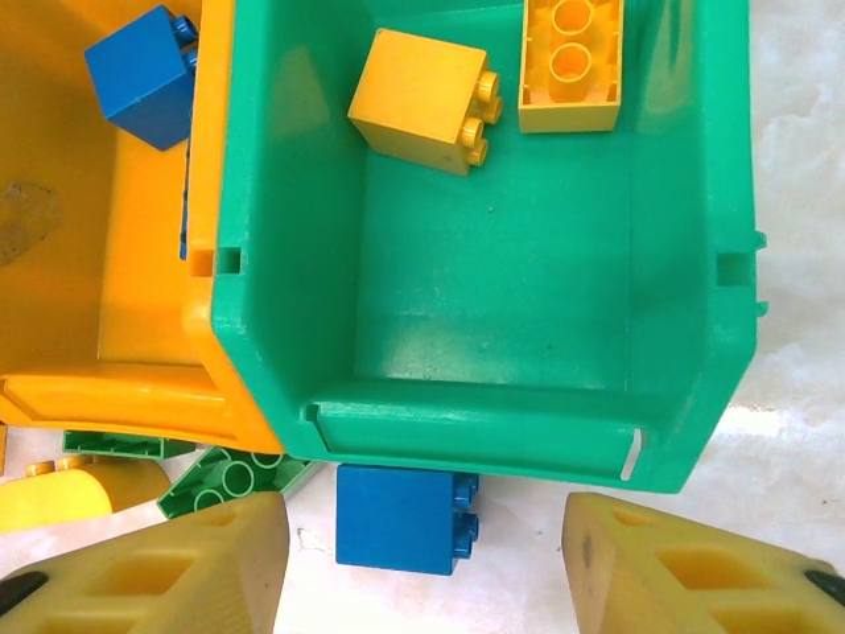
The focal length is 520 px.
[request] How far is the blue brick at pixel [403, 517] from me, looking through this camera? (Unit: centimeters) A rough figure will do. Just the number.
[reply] 16
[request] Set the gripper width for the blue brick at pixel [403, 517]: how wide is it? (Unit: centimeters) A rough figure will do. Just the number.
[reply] 3
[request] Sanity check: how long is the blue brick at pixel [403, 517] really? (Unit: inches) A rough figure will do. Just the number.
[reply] 2
